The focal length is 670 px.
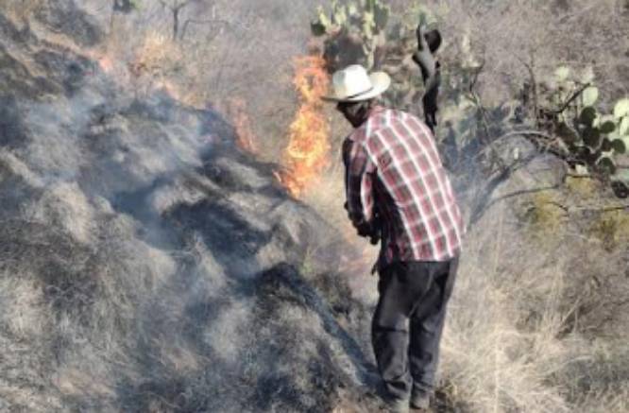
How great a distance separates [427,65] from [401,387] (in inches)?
84.2

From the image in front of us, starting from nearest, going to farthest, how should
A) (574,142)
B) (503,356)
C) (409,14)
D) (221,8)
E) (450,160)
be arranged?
(503,356) < (574,142) < (450,160) < (409,14) < (221,8)

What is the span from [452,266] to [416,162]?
2.08 ft

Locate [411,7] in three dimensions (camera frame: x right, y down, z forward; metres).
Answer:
(1.85, -3.80, 12.85)

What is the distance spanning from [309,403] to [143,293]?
57.6 inches

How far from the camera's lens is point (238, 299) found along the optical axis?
4.74 meters

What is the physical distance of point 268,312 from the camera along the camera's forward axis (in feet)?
15.0

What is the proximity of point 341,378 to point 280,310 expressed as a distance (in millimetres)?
662

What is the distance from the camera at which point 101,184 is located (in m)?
6.23

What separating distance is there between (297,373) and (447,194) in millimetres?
1420

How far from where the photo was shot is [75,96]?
328 inches

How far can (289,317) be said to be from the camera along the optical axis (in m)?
4.55

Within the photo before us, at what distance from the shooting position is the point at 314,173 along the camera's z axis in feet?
26.8

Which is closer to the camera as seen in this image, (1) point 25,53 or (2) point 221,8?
(1) point 25,53

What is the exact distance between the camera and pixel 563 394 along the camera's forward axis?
4824mm

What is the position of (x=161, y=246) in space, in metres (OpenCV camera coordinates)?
(-1.20, 0.31, 5.31)

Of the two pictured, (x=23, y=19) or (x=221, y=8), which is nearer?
(x=23, y=19)

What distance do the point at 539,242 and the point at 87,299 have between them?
4522mm

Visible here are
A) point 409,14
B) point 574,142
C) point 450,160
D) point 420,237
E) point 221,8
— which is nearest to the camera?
point 420,237

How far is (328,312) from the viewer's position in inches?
195

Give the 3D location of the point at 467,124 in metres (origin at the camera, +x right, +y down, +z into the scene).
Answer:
(1.97, -1.06, 8.66)

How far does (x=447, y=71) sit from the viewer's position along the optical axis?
9602mm

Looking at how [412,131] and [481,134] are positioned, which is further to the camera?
[481,134]
